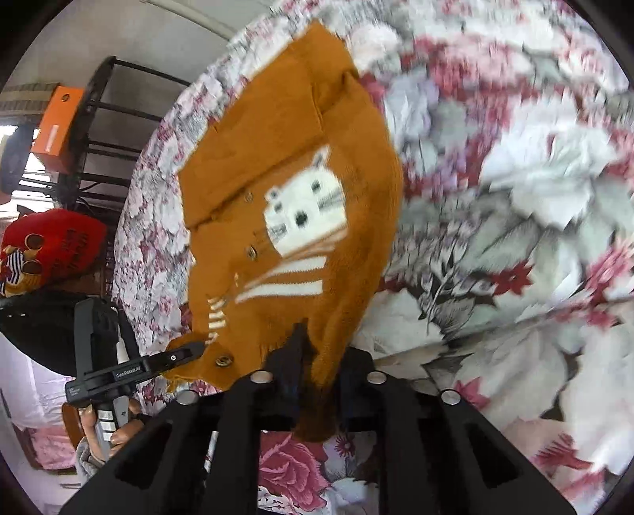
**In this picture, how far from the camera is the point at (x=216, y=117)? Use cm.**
33.2cm

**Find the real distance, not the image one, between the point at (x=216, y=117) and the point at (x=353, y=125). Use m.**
0.309m

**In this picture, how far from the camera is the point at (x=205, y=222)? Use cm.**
31.2cm

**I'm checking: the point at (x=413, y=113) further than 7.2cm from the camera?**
yes

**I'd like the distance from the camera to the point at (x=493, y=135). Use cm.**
9.3cm

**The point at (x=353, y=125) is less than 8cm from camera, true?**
no

